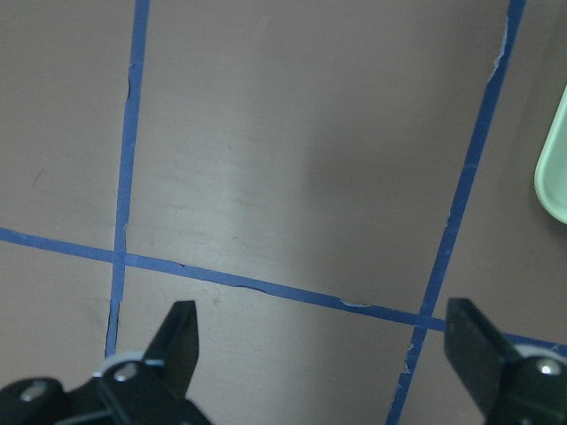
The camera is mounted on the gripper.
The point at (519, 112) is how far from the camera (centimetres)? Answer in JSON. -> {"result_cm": 27.4}
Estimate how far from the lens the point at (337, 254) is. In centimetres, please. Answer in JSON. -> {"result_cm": 30.8}
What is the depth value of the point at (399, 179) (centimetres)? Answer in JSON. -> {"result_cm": 29.1}
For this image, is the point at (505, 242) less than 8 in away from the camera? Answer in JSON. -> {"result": false}
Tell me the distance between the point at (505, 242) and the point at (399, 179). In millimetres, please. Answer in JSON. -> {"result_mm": 89}
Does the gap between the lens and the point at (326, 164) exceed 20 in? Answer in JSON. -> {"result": false}
